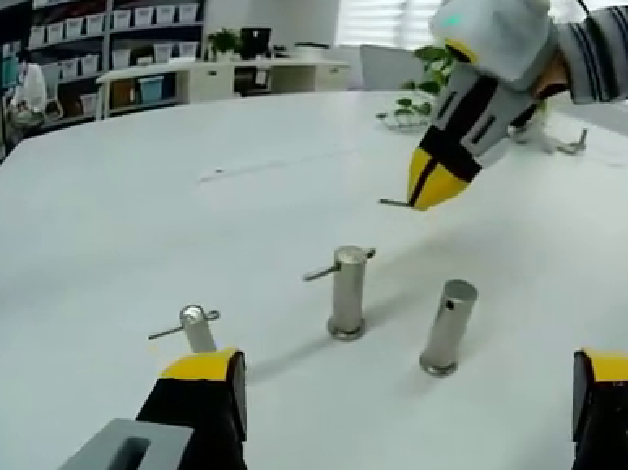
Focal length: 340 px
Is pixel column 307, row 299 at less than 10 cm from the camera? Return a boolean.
false
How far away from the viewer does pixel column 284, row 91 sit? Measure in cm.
349.1 cm
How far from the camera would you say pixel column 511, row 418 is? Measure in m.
0.159 m
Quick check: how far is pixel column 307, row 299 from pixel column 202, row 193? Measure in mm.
232 mm
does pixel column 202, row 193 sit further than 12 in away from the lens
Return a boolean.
true
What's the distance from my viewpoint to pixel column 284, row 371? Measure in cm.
20.4 cm
